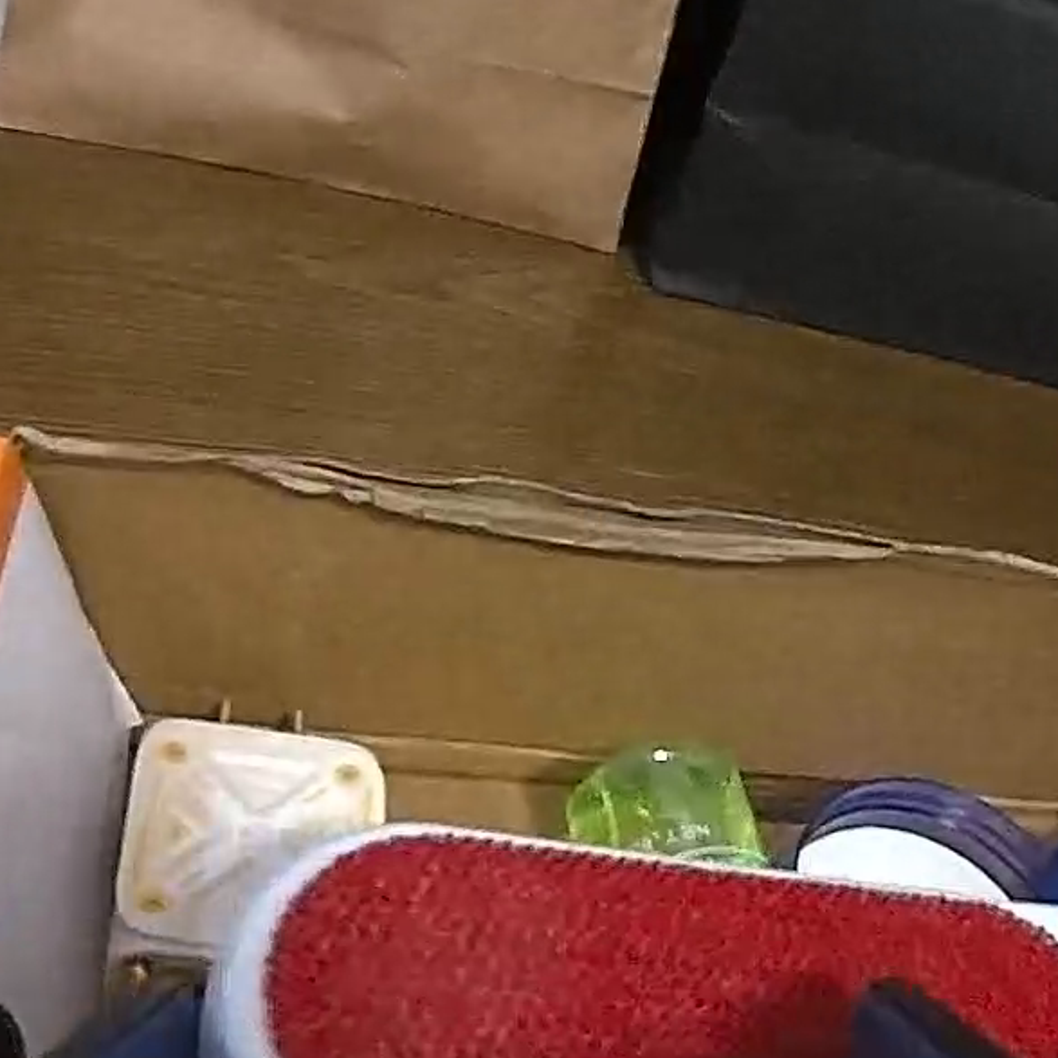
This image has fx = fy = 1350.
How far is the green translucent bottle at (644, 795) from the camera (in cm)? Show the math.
Physical size ≈ 3.2 cm
Opposite edges: (573, 785), (753, 812)
Size in pixels = sqrt((753 - 573)^2 + (812 - 785)^2) = 182 px
Depth = focal length * physical size / size in pixels = 1350 * 3.2 / 182 = 23.7 cm
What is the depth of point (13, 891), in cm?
16.5
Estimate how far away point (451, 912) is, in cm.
14.7
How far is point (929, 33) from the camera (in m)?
0.351
